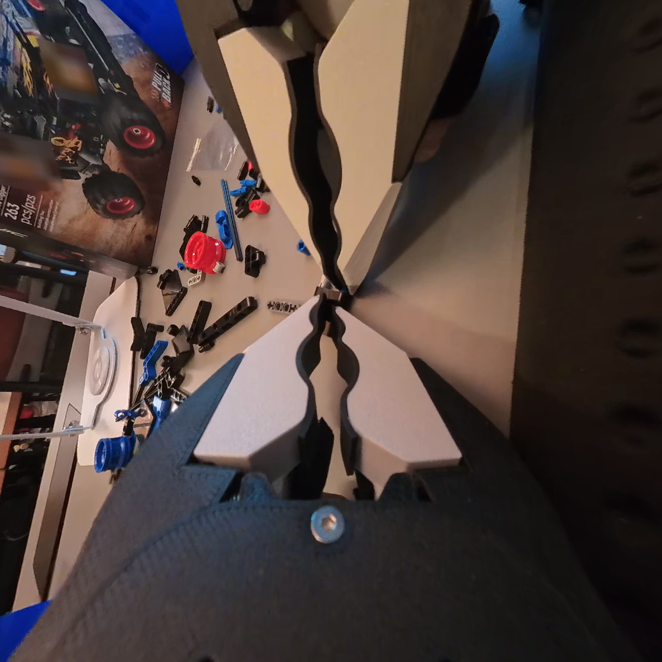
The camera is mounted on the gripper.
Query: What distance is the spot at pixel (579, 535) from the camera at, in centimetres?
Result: It's 7.0 cm away.
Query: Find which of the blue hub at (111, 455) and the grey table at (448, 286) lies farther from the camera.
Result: Looks like the blue hub.
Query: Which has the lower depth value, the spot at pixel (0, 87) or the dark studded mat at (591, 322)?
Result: The dark studded mat at (591, 322) is nearer the lens.
